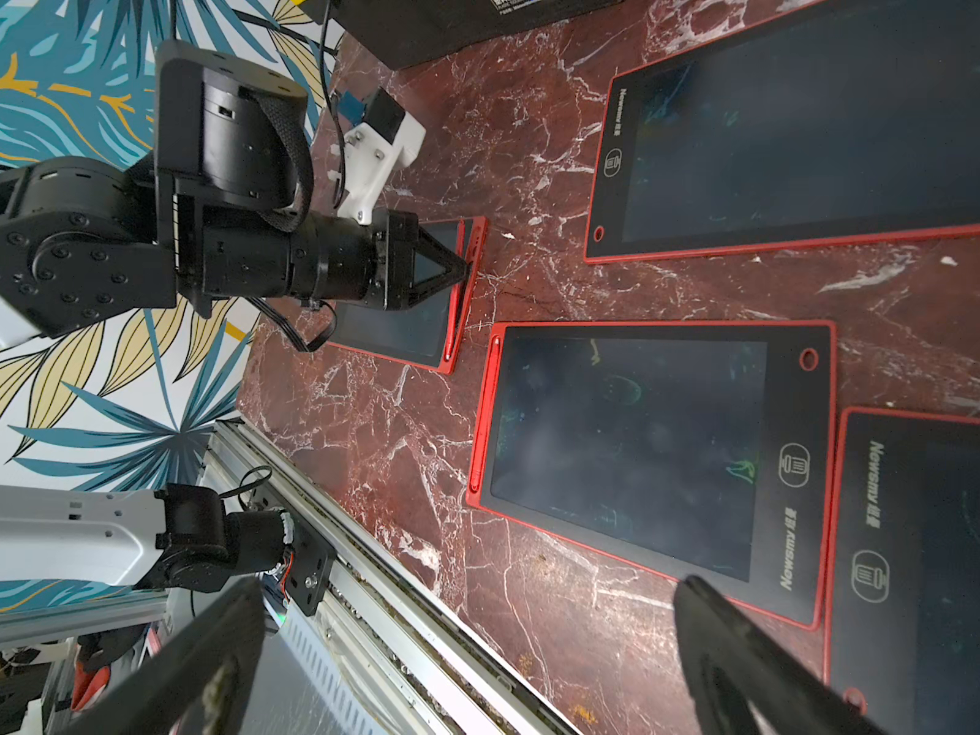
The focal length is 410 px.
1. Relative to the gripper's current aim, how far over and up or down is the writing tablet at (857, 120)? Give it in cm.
21.0 centimeters to the right; 9.7 centimeters up
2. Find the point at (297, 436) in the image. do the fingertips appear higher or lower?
lower
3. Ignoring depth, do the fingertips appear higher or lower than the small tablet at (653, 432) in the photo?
lower
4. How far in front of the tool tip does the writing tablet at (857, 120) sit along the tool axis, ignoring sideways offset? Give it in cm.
19.3 centimeters
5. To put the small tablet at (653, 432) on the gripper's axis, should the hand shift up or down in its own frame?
down
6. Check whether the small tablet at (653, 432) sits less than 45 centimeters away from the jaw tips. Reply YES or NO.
YES
